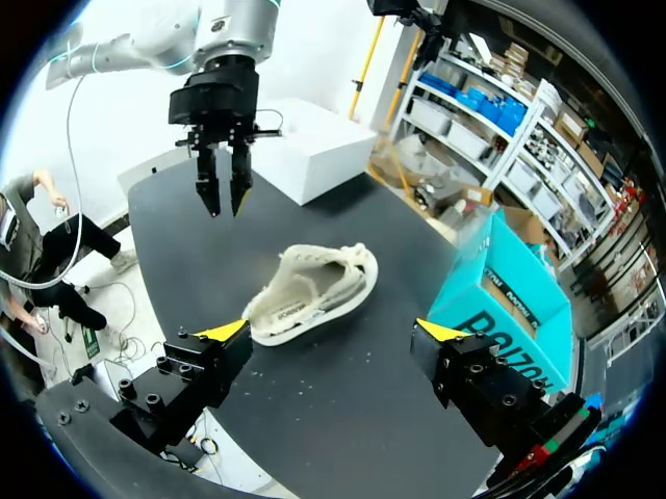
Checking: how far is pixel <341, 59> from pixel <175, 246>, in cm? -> 200.2
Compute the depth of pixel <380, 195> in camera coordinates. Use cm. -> 62.8
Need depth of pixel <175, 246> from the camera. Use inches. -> 14.7
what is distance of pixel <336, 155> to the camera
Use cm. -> 49.8
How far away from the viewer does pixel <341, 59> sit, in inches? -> 55.9
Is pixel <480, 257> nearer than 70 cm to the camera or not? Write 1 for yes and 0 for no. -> 1
